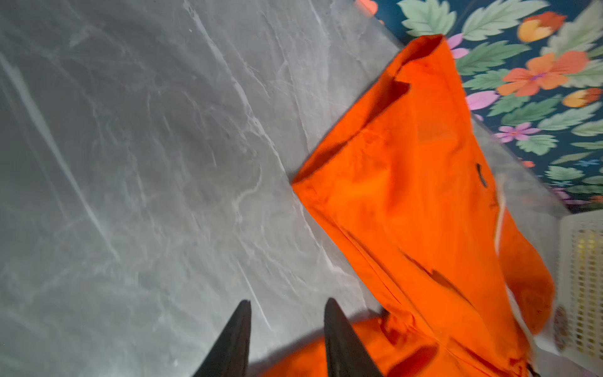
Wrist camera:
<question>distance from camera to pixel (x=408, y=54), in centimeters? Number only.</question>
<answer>28.0</answer>
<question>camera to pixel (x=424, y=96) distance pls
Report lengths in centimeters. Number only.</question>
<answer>28.7</answer>
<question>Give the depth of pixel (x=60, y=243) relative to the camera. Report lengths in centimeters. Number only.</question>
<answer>12.7</answer>
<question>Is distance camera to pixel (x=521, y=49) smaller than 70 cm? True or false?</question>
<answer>True.</answer>
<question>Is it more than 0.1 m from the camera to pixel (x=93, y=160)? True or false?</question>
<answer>True.</answer>
